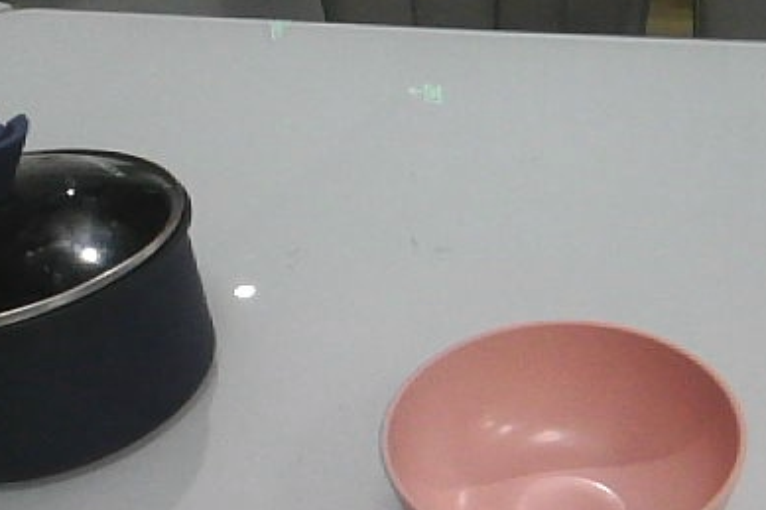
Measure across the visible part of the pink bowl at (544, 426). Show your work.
Actual size ≈ 12.9 cm
Opposite edges: (385, 461), (743, 443)
Size in pixels = sqrt((743 - 385)^2 + (461 - 443)^2) = 358 px
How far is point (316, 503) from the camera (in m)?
0.417
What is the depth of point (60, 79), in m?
0.887
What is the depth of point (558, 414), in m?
0.417
